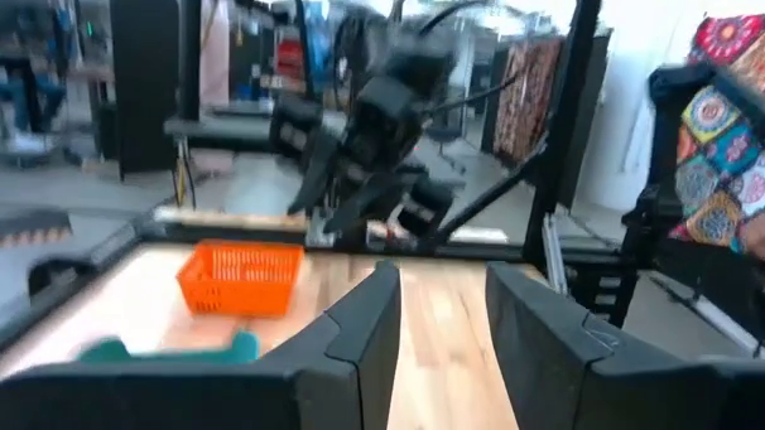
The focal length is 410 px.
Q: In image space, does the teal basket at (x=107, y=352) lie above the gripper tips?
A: No
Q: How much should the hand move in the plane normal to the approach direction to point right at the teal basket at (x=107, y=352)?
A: 11.6 inches left / 8.0 inches down
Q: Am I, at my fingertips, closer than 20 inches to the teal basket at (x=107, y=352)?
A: Yes
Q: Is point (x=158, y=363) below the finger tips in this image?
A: Yes
